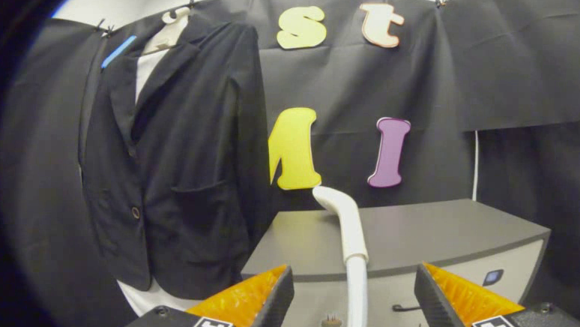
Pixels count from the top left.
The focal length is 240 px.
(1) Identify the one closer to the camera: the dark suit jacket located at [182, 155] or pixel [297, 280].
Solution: Pixel [297, 280].
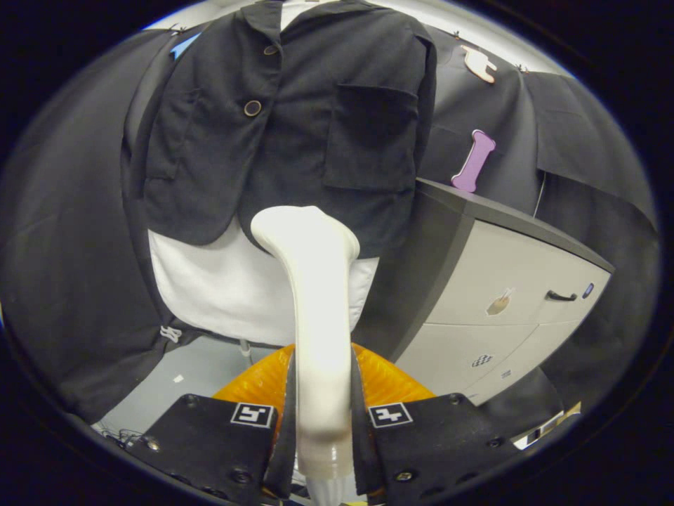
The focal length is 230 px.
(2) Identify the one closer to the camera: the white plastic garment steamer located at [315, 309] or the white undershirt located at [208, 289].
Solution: The white plastic garment steamer.
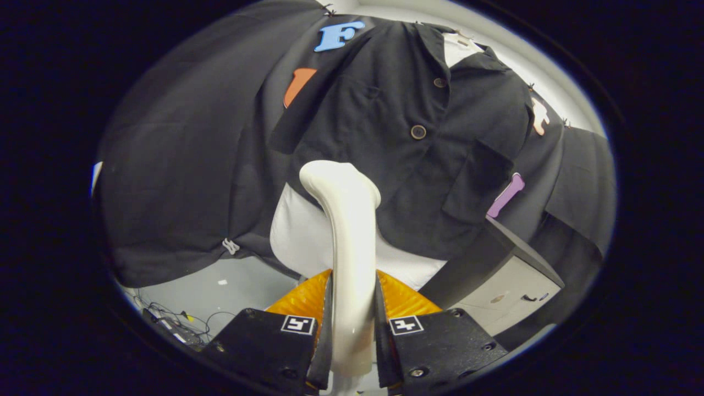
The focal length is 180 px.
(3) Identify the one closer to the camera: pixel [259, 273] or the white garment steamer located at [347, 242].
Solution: The white garment steamer located at [347, 242].
